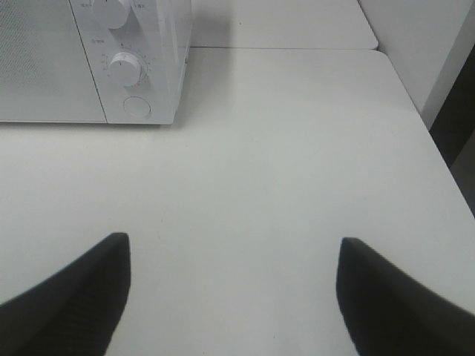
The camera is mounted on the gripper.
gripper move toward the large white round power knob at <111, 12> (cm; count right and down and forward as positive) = -12.6, -8.1, +32.4
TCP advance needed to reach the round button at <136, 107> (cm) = 39.4
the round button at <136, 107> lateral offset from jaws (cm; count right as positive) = -12.8
